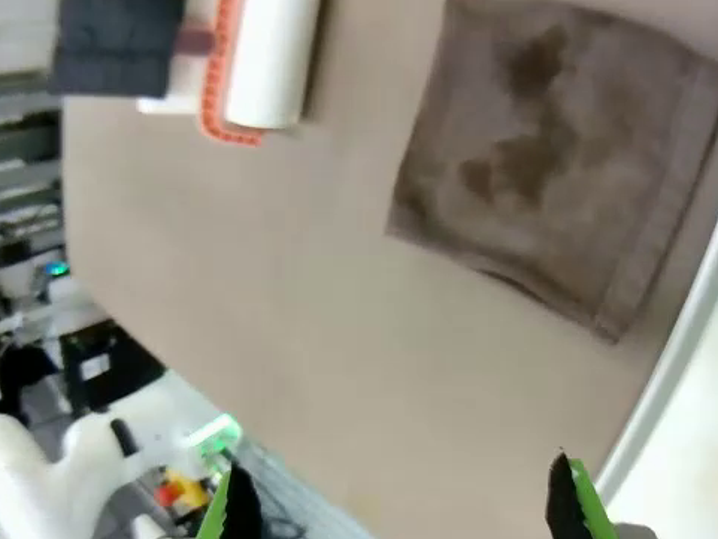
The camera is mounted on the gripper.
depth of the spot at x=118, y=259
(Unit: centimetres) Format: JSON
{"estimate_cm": 65}
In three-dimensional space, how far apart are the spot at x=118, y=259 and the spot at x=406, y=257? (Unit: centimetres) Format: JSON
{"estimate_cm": 43}
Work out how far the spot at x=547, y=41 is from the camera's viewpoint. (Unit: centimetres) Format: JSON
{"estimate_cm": 26}
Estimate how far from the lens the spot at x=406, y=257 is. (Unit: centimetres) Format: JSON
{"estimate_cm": 37}
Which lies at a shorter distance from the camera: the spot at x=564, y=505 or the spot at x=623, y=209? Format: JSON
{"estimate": "spot at x=564, y=505"}
